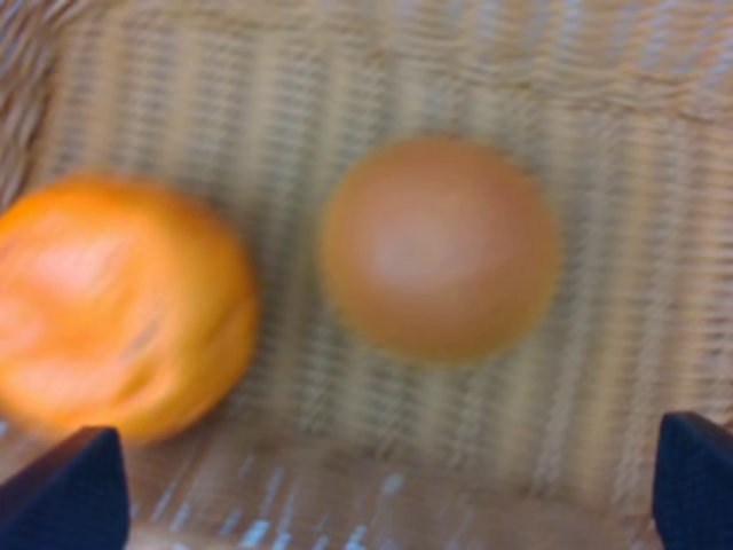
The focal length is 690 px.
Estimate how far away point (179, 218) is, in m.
0.170
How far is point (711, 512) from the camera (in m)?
0.101
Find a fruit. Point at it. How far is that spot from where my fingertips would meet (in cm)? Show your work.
Where the fingertips would meet: at (391, 457), depth ≈ 12.0 cm
Fruit: at (128, 291), depth ≈ 16.1 cm
Ahead = object depth − fingertip depth = 16.1 − 12.0 = 4.1 cm
Right of the fingertips ≈ -5.9 cm
Down from the fingertips ≈ -2.8 cm
Straight-line distance = √(ahead² + right² + down²) = √(4.1² + (-5.9)² + (-2.8)²) = 7.7 cm
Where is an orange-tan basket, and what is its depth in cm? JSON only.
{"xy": [247, 102], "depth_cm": 22.1}
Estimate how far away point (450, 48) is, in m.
0.211
